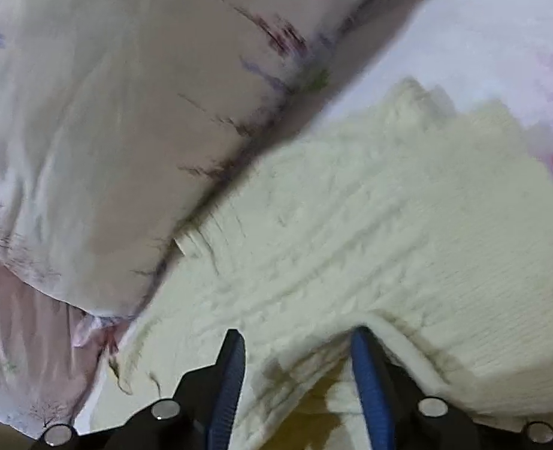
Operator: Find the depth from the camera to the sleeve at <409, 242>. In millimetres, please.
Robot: Maybe 133 mm.
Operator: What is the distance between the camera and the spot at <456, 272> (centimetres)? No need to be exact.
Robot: Maybe 11 cm.
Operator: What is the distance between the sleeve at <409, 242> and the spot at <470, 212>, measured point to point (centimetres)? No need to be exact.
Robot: Somewhere around 3 cm.
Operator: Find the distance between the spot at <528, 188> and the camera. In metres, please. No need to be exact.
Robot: Around 0.10 m.
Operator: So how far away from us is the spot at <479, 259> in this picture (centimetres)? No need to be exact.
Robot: The spot at <479, 259> sits about 11 cm away.
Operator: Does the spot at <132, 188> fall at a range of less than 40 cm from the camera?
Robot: yes
